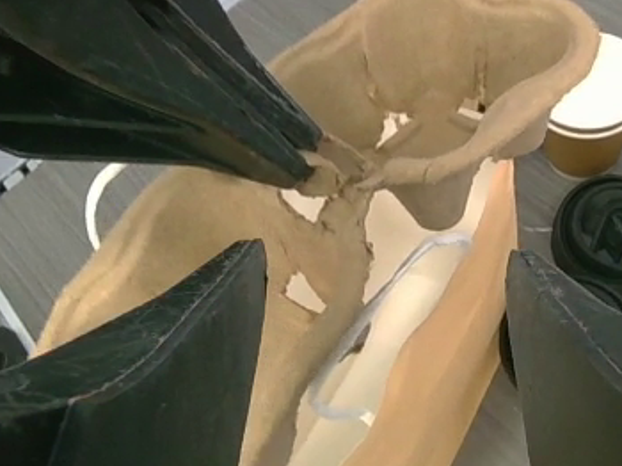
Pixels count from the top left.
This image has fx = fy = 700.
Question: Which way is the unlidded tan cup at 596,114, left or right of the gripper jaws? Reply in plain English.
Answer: Right, judging by the image.

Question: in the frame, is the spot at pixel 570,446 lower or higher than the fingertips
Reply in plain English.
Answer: The spot at pixel 570,446 is lower in the frame.

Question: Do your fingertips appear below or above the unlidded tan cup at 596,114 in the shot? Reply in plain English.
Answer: The fingertips appear below the unlidded tan cup at 596,114 in the shot.

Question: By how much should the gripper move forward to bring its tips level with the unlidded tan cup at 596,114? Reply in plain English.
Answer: Around 27.7 cm forward.

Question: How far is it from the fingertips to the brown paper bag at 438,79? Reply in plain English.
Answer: The gap is 12.9 cm.

